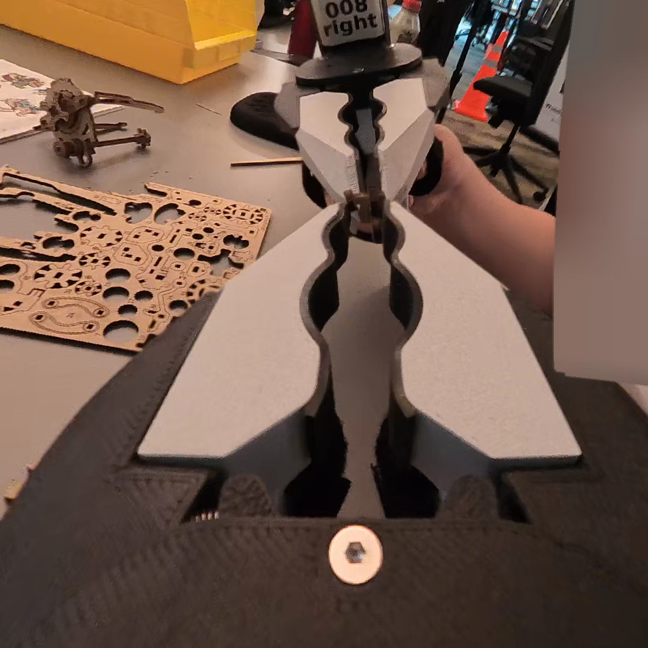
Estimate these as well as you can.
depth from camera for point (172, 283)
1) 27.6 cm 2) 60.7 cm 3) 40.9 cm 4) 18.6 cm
1

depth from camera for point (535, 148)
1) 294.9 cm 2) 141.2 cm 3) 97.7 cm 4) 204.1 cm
1

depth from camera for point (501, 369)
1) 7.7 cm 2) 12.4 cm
1

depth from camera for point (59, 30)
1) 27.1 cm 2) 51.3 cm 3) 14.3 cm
2

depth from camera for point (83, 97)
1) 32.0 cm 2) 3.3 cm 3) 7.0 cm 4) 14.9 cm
1

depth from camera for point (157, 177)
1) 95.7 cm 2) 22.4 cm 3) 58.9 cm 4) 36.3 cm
4

